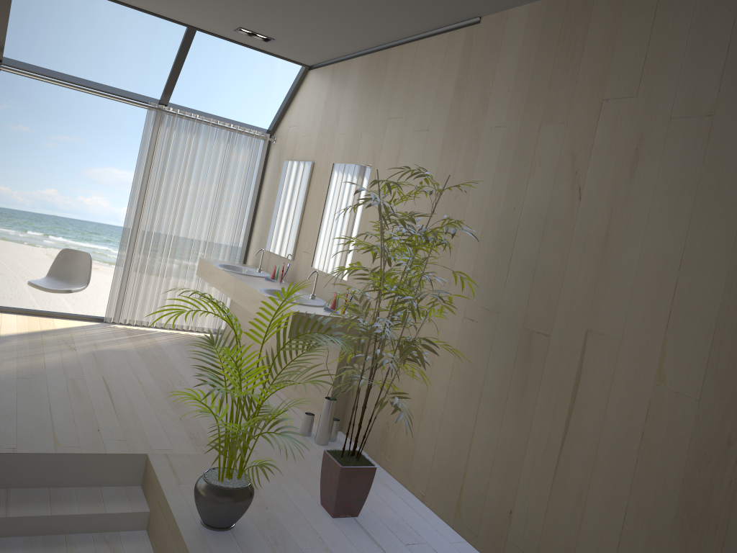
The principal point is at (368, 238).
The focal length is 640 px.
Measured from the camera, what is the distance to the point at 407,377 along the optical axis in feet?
12.4

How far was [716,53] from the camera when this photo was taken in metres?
2.43

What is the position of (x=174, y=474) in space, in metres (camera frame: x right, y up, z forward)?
(-0.96, -1.17, 3.17)

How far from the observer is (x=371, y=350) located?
4.19 meters

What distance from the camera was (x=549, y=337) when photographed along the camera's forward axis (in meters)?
2.89

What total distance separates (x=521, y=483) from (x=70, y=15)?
15.3 meters

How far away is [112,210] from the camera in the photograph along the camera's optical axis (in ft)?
50.5

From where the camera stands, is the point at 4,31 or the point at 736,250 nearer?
the point at 736,250

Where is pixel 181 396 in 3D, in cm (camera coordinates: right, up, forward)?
(-128, -108, 436)

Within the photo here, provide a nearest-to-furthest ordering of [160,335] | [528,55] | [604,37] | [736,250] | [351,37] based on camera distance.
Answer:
1. [736,250]
2. [604,37]
3. [528,55]
4. [351,37]
5. [160,335]

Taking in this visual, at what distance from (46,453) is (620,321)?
2728 millimetres

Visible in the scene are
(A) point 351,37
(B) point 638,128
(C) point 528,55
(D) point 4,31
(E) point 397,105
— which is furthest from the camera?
(D) point 4,31

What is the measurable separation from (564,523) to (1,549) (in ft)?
7.81

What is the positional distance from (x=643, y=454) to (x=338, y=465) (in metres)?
1.37

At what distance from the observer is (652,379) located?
242cm

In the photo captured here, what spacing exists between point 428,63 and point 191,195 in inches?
117

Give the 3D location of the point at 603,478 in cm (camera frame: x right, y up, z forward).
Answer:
(93, -95, 253)

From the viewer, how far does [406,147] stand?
425 cm

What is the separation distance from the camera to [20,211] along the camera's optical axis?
14.6 m

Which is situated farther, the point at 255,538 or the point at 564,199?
the point at 564,199

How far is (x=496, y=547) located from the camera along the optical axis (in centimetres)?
294

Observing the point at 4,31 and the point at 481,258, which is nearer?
the point at 481,258

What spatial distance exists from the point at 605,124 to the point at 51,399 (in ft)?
11.3
